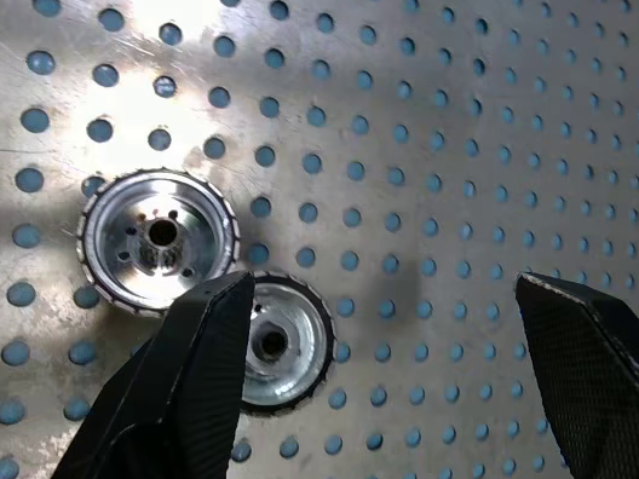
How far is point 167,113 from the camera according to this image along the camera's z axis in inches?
5.85

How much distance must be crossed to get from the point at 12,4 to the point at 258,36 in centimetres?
7.0

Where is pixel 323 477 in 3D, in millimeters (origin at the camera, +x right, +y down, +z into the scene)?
(2, 81, 162)

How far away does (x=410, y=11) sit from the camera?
0.580ft

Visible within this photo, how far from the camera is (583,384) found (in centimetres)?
7.5

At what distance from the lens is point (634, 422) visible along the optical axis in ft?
0.21

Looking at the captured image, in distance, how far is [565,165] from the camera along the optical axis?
19.8 centimetres

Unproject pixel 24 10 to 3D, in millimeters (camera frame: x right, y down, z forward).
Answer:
(-84, -65, 137)

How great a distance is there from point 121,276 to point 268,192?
5.2 centimetres

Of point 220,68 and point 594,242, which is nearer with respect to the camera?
point 220,68

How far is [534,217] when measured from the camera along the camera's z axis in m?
0.19

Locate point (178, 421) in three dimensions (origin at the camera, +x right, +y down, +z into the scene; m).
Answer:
(-0.019, 0.025, 0.064)

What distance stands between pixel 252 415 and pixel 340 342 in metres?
0.04

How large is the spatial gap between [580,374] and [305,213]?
0.10 m

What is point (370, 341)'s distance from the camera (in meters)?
0.17

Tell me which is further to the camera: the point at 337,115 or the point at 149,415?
the point at 337,115

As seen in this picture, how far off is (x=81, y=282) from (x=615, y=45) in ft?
0.77

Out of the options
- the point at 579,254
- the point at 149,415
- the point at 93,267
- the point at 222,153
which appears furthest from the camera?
the point at 579,254

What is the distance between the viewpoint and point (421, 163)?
178 millimetres

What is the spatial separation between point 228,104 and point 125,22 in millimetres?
38

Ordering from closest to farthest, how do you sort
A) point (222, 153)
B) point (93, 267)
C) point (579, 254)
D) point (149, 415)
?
point (149, 415)
point (93, 267)
point (222, 153)
point (579, 254)

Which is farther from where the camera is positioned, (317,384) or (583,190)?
(583,190)

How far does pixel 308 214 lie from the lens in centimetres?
16.3
